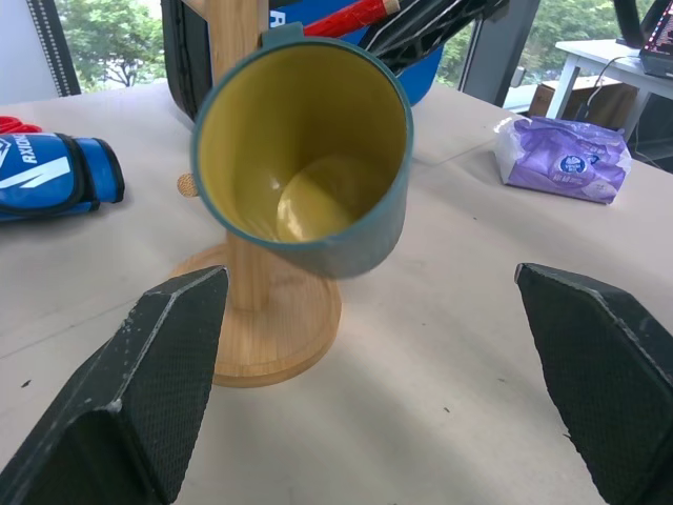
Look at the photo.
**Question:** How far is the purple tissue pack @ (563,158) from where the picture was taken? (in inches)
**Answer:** 16.6

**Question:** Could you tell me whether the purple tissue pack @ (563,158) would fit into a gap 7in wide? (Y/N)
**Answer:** Y.

